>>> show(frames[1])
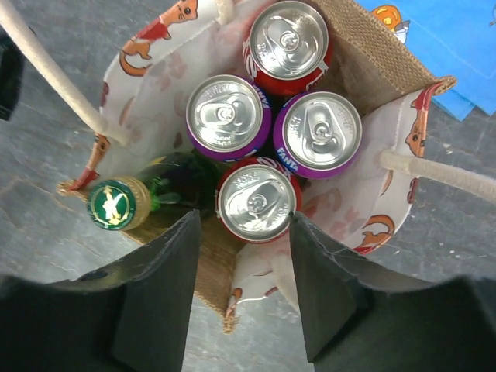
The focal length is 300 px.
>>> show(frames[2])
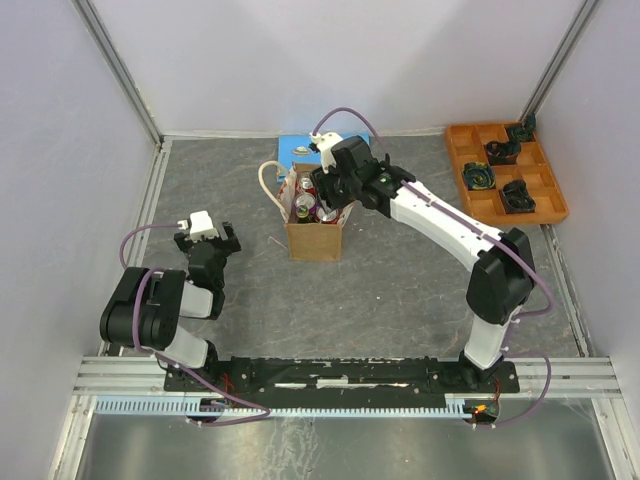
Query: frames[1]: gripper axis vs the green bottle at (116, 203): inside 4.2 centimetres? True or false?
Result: False
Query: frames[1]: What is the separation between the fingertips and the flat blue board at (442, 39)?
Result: Distance is 29.1 centimetres.
